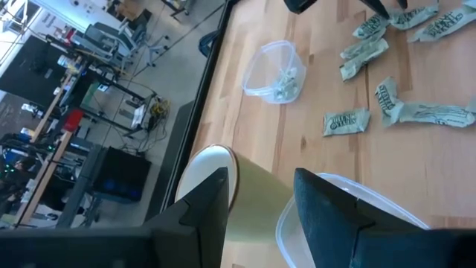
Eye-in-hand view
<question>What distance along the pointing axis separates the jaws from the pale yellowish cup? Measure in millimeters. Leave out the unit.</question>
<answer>105</answer>
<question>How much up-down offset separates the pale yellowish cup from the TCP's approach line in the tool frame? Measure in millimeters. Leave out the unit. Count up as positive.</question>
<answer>-77</answer>
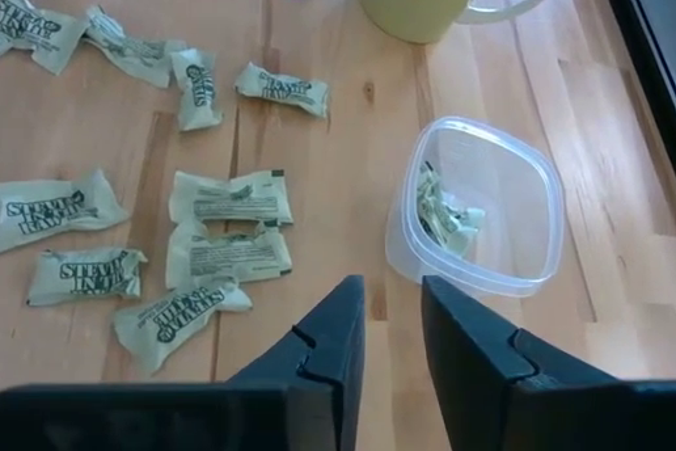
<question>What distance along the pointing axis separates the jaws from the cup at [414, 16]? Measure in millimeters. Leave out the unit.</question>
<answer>239</answer>
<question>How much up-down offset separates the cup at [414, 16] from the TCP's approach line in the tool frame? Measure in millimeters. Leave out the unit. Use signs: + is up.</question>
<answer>88</answer>
